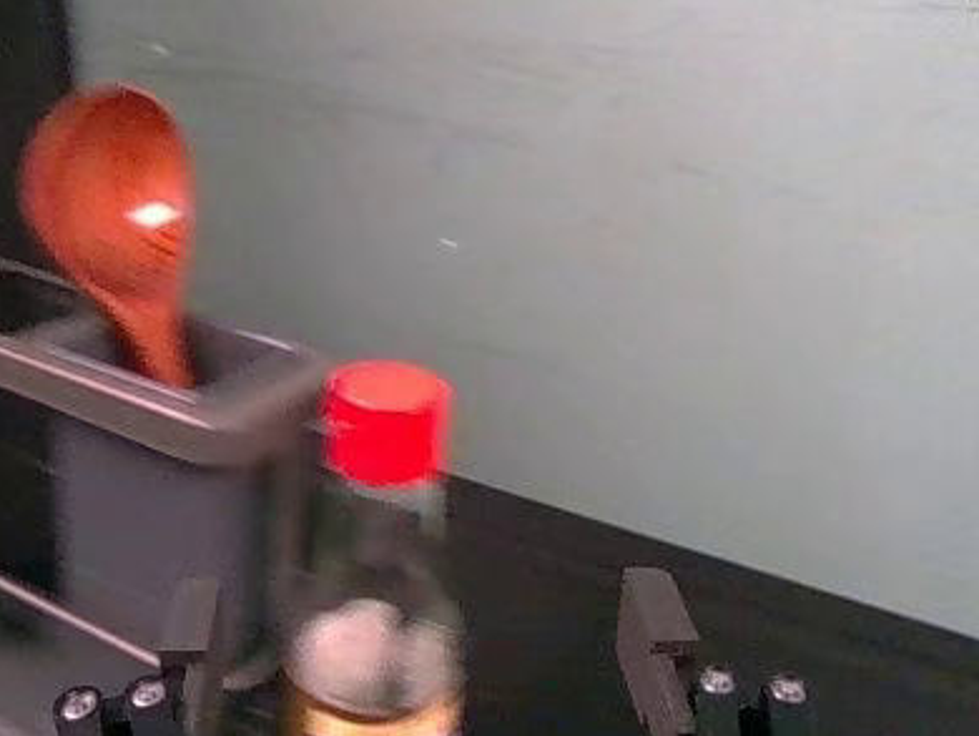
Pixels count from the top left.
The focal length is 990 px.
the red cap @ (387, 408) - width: 32 mm.
